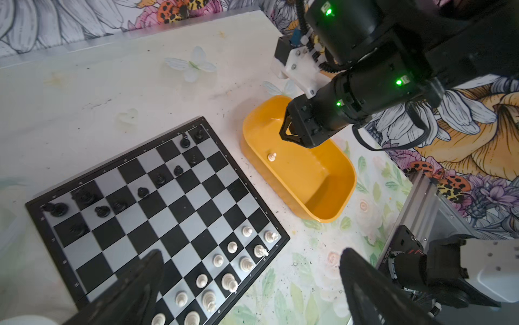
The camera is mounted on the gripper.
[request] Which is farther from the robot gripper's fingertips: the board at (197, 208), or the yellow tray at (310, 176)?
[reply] yellow tray
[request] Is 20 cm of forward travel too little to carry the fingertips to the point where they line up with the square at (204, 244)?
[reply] no
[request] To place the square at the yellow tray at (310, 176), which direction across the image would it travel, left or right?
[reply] right
